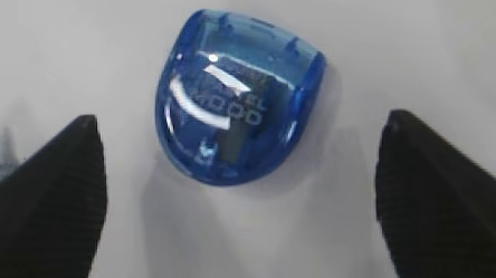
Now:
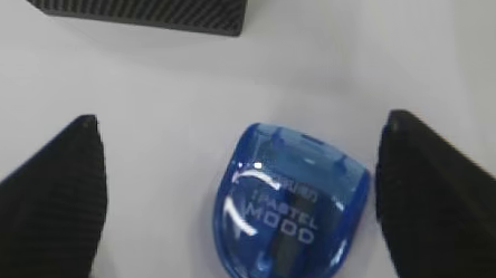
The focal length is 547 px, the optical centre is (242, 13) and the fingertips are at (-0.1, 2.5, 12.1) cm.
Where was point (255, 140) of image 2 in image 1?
[200, 26]
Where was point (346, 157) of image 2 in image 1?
[298, 40]
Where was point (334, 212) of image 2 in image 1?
[284, 92]
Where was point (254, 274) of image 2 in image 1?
[198, 160]
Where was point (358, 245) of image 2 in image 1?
[311, 124]
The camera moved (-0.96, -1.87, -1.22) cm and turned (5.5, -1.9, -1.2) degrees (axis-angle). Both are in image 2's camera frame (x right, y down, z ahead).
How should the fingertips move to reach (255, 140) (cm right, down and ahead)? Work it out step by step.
Match in image 1: (200, 26)
Lens distortion: small
Without the rotation = (200, 26) rotated by (-5.5, 1.9, 1.2) degrees = (217, 78)
Disparity in y = 78 − 140 = -62 px
Pixels from centre = 78 − 13 = 65 px
Depth = (focal length × move down − pixels from centre × move ahead) ÷ disparity = (547 × (-1.87) − 65 × (-1.22)) ÷ (-62) = (-1022.89 − (-79.3)) ÷ (-62) = -943.59 ÷ (-62) = 15.2 cm
Right of the camera = (x − centre x) × depth ÷ focal length = (255 − 242) × 15.2 ÷ 547 = 0.4 cm
Down from the camera = (y − centre y) × depth ÷ focal length = (140 − 13) × 15.2 ÷ 547 = 3.5 cm
From the fingertips = (right, down, depth) − fingertips = (0.4, 3.5, 15.2) − (-0.1, 2.5, 12.1) = (0.5, 1.0, 3.1) cm
Is that point where the fingertips would close? no
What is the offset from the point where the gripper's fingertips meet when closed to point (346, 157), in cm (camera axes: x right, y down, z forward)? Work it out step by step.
Match in image 1: (298, 40)
Lens distortion: small
Without the rotation = (298, 40) rotated by (-5.5, 1.9, 1.2) degrees = (316, 95)
Disparity in y = 95 − 157 = -62 px
Pixels from centre = 95 − 13 = 82 px
Depth = (focal length × move down − pixels from centre × move ahead) ÷ disparity = (547 × (-1.87) − 82 × (-1.22)) ÷ (-62) = (-1022.89 − (-100.04)) ÷ (-62) = -922.85 ÷ (-62) = 14.9 cm
Right of the camera = (x − centre x) × depth ÷ focal length = (346 − 242) × 14.9 ÷ 547 = 2.8 cm
Down from the camera = (y − centre y) × depth ÷ focal length = (157 − 13) × 14.9 ÷ 547 = 3.9 cm
From the fingertips = (right, down, depth) − fingertips = (2.8, 3.9, 14.9) − (-0.1, 2.5, 12.1) = (2.9, 1.4, 2.8) cm
Is that point where the fingertips would close? no
